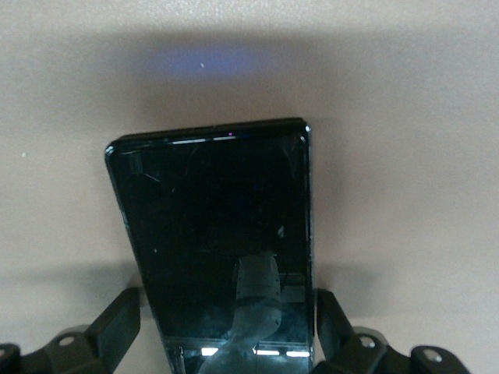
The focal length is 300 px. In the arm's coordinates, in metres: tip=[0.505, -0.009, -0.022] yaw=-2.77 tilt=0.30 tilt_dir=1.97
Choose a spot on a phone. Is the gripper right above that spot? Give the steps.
Phone: at (218, 234)
Spot straight below the gripper: (231, 297)
Error right in the picture ≈ -0.001 m
Error up in the picture ≈ 0.057 m
Picture right, in the arm's axes = (cos(yaw), sin(yaw)) = (cos(-2.77), sin(-2.77)) = (-0.932, -0.363)
Picture up, in the arm's axes = (-sin(yaw), cos(yaw)) = (0.363, -0.932)
Move = error right * picture right + error up * picture up = -0.001 * (-0.932, -0.363) + 0.057 * (0.363, -0.932) = (0.022, -0.053) m
New position = tip + move = (0.505, -0.009) + (0.022, -0.053) = (0.527, -0.062) m
Length of the move = sqrt(0.022^2 + (-0.053)^2) = 0.057 m
Lined up (within 0.02 m)? 0.057 >= 0.02, so no
